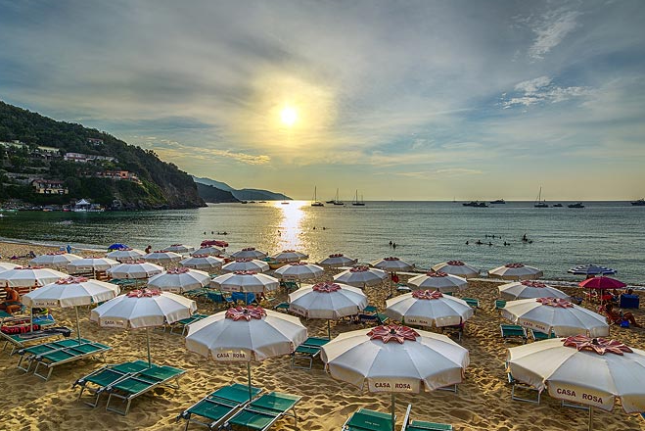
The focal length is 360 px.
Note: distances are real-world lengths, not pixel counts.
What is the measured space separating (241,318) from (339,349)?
1896mm

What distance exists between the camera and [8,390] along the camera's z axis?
292 inches

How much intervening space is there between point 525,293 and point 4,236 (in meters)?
59.6

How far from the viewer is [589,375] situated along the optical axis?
411cm

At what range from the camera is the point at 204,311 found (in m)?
14.3

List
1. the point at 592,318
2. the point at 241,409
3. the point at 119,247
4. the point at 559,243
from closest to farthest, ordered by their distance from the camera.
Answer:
the point at 241,409 < the point at 592,318 < the point at 119,247 < the point at 559,243

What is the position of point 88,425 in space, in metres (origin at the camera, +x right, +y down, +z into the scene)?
(-4.15, 3.75, 6.29)

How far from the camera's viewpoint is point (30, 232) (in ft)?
176

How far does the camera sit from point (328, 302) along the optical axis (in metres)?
8.40

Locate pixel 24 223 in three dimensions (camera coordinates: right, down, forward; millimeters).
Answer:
(-52670, 1826, 65458)

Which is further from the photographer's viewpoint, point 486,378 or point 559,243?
point 559,243

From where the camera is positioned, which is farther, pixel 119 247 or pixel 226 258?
pixel 119 247

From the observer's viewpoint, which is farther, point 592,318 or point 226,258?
point 226,258

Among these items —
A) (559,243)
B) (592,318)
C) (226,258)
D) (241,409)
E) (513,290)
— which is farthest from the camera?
(559,243)

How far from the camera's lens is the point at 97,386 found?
7.58 metres

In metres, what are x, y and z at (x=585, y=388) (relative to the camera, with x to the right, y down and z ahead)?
(3.03, 2.00, 4.00)

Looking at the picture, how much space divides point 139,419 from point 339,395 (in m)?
3.89

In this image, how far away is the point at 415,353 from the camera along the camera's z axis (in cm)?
478

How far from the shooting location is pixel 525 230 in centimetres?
6845

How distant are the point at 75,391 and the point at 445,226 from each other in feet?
255

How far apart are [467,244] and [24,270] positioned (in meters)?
47.7

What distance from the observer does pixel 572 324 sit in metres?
7.66

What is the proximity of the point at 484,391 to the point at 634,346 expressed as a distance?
6794mm
